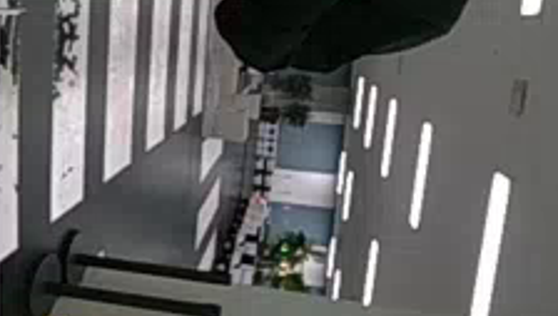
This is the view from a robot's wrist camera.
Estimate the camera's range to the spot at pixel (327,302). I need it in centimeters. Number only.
320.7
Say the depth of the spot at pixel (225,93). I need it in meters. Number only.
7.579
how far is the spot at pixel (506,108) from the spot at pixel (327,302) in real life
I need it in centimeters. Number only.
219.2
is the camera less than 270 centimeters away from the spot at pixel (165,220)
Nope
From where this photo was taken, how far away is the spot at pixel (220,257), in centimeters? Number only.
997.9
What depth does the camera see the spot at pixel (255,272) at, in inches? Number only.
434.4
